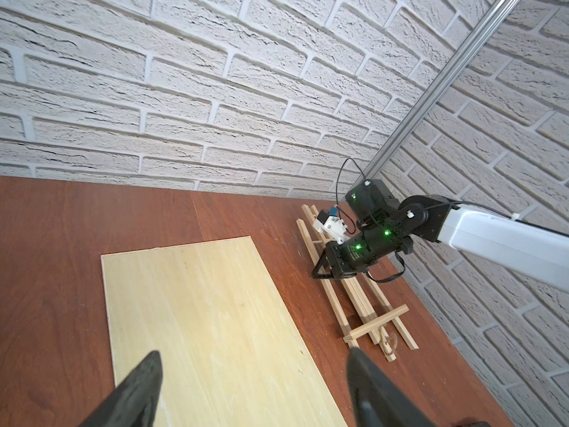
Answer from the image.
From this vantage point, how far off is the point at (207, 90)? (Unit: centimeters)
Its depth is about 46.4 centimeters.
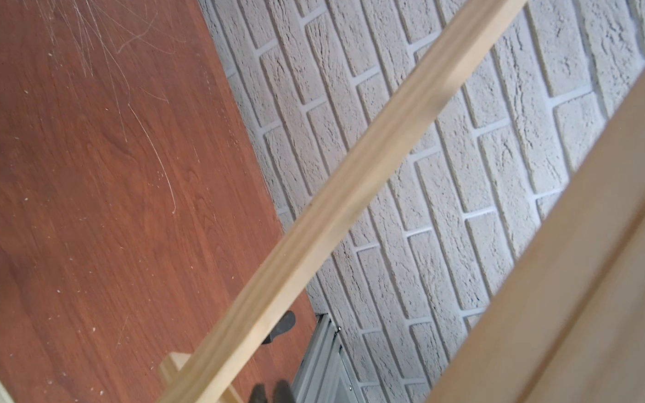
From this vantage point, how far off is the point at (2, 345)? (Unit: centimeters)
Its depth is about 14.8 centimeters.
